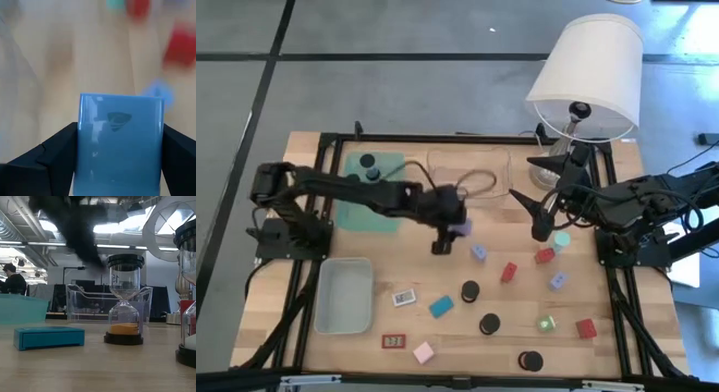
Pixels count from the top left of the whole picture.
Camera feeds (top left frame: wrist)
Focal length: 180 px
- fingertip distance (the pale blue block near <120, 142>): 2.1 cm
